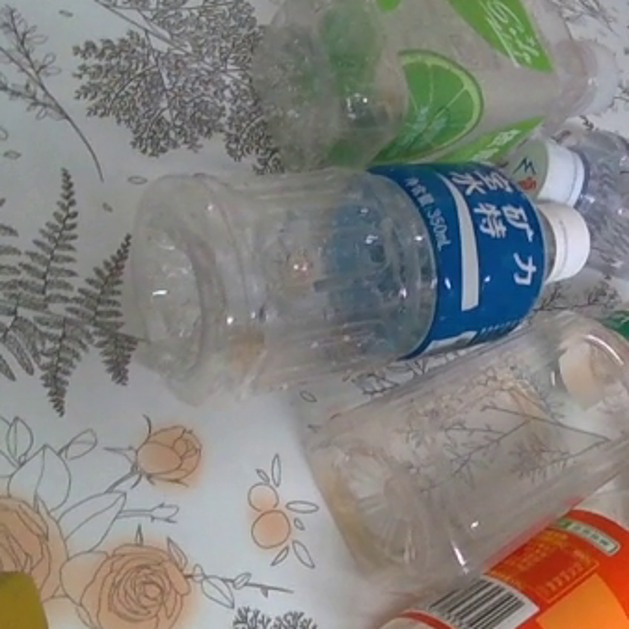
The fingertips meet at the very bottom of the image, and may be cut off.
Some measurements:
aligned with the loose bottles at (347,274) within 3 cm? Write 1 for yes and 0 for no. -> 1
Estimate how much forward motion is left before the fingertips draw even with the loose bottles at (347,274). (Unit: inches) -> 4.6
